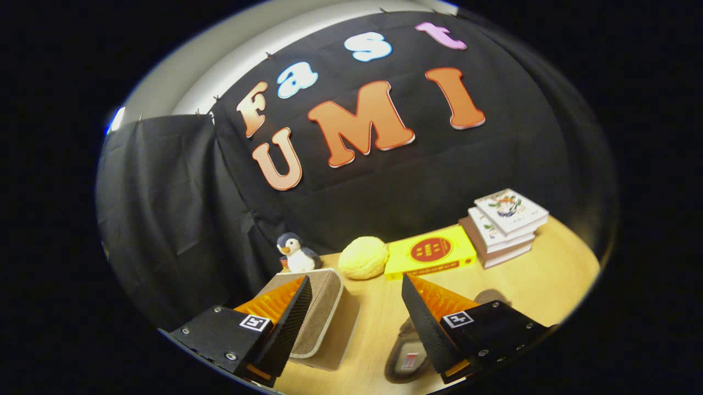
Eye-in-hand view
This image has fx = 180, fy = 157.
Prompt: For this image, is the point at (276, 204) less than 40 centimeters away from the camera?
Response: No

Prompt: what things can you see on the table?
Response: there's a penguin plush, a round yellow lump, a yellow box, a stack of books, a brownish-grey box-like thing and a dark grey object that looks like a shoe or slipper.

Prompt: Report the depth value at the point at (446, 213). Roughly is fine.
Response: 66 centimeters

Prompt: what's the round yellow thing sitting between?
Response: it's between the penguin toy and the flat yellow box.

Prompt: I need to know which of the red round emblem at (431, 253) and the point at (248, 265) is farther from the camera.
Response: The point at (248, 265)

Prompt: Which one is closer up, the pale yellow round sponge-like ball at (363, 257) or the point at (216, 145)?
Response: The pale yellow round sponge-like ball at (363, 257)

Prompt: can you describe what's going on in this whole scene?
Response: a gripper with two orange and black fingers is facing a light wooden table with a handful of objects on it. behind the table hangs a black cloth with colourful letters spelling out "fast umi". the view is round like a fisheye lens, with black around the edges.

